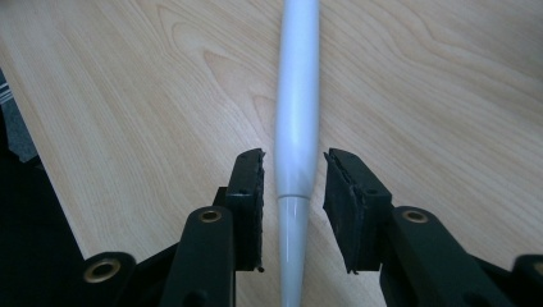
From the camera, how far is the spot at pixel x=369, y=104, in cm?
17.0 cm
is the camera less than 30 cm away from the spot at pixel x=336, y=294
yes
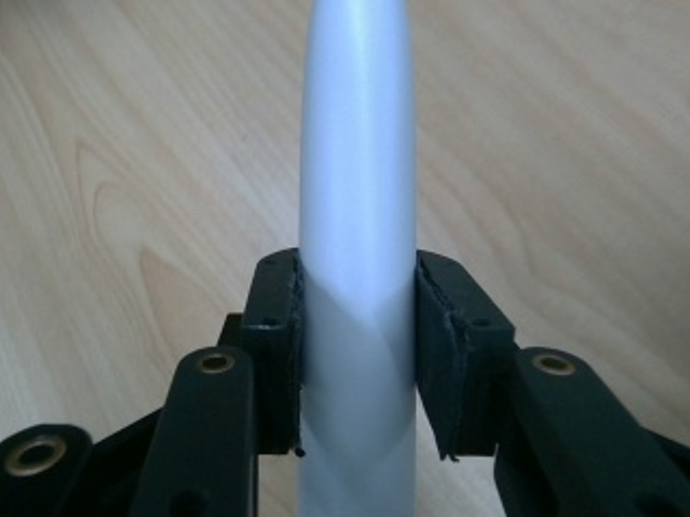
From the camera, how far is the spot at pixel x=119, y=287, in cm?
18.7 cm
is the camera less than 4 cm away from the spot at pixel x=281, y=334
no
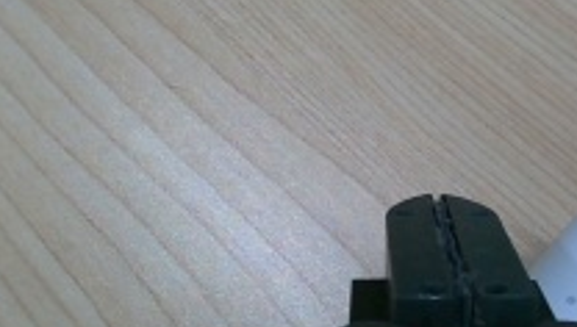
From the camera, how far is the spot at pixel x=364, y=6, in cm?
16.4 cm
is the camera less than 19 cm away from the spot at pixel x=400, y=98
yes
